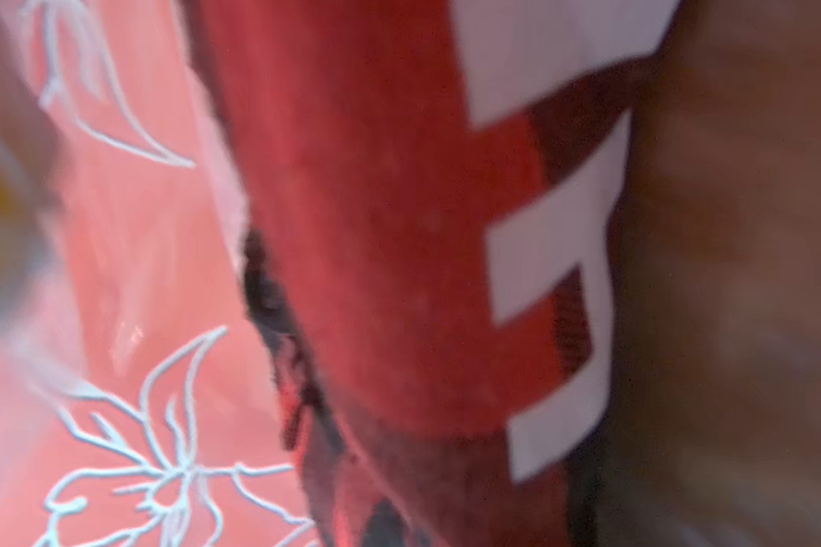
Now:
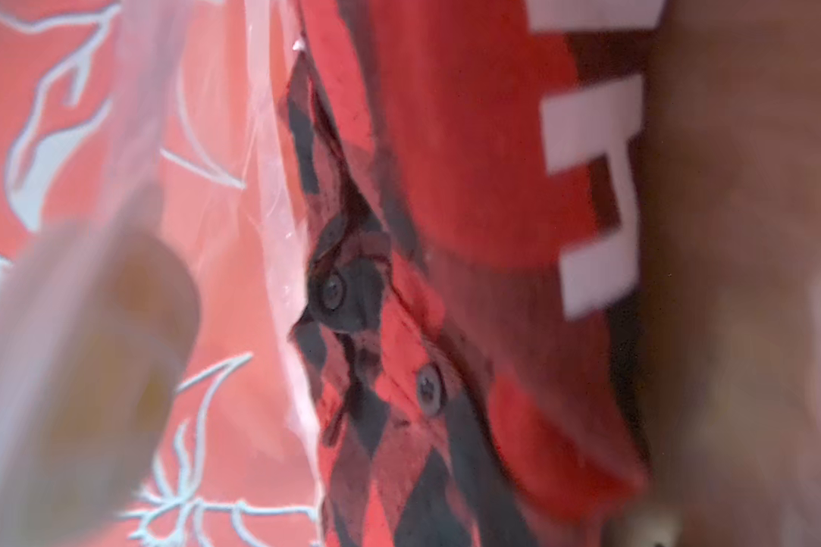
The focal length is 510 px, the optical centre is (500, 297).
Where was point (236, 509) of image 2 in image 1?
[236, 472]
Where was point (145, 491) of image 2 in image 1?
[146, 465]
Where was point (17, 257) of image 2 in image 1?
out of view
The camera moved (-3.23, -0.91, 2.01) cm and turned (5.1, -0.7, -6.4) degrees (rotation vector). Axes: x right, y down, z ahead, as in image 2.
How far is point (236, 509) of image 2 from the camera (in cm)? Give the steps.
Match in image 1: (236, 472)
Lens distortion: small, but non-square pixels can throw off triangulation
Depth by eye ~ 53.2 cm
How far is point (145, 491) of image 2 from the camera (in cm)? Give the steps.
Match in image 1: (146, 465)
Lens distortion: small, but non-square pixels can throw off triangulation
Depth by eye ~ 49.5 cm
